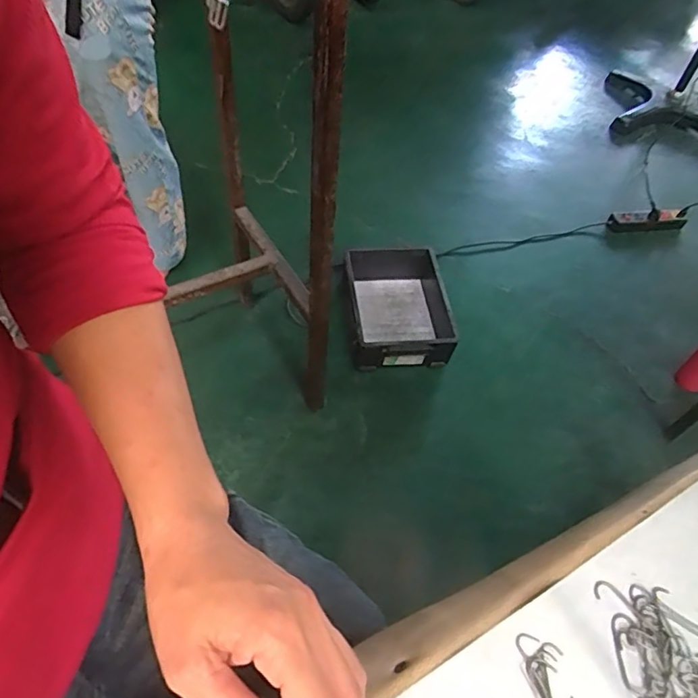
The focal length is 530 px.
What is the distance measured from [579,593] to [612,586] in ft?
0.082

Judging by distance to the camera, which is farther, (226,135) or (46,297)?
(226,135)

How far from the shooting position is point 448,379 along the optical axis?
58.34 inches

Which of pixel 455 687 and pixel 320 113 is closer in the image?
pixel 455 687

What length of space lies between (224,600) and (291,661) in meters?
0.038

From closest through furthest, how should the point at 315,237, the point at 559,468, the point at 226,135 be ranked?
1. the point at 315,237
2. the point at 226,135
3. the point at 559,468

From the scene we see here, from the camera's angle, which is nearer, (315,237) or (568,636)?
(568,636)

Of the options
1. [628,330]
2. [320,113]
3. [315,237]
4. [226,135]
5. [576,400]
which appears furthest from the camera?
[628,330]

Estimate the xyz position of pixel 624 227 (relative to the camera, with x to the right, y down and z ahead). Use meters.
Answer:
(1.067, -0.471, 2.068)

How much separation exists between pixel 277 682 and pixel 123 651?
18.3 cm

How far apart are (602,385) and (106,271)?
1503 millimetres

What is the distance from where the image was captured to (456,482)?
4.051ft

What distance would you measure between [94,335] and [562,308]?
164.8cm

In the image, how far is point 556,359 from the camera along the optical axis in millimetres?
1581

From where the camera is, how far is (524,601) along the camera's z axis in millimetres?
314

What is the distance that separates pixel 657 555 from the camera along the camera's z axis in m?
0.340

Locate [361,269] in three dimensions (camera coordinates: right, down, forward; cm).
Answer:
(3.6, -23.0, 153.4)

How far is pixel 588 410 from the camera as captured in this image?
57.43 inches

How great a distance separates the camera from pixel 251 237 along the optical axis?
1.160 meters

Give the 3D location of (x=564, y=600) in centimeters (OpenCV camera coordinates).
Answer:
(12.6, 14.8, 31.4)

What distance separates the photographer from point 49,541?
291mm

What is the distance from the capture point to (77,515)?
31.2 centimetres

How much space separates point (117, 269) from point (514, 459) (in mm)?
1193
